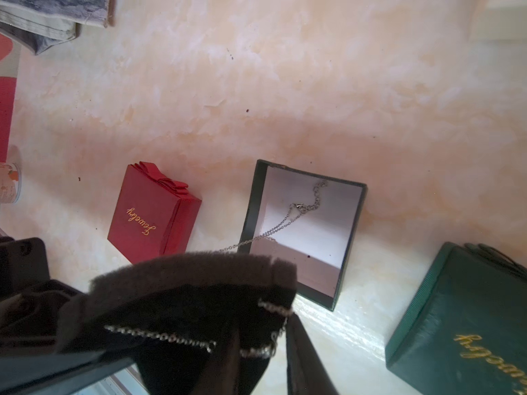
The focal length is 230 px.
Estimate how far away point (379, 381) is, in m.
0.164
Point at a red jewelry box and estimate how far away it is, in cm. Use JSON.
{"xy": [155, 212], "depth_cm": 22.0}
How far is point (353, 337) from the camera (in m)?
0.173
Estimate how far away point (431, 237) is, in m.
0.154
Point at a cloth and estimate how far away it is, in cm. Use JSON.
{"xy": [39, 23], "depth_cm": 33.1}
